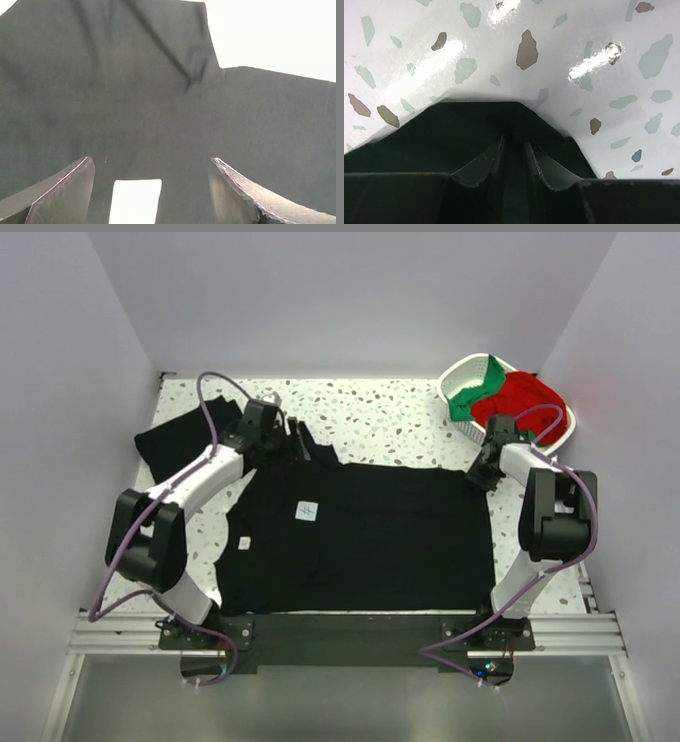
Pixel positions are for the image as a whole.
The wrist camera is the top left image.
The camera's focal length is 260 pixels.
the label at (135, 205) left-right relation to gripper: left
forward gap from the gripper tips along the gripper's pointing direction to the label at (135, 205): 3.1cm
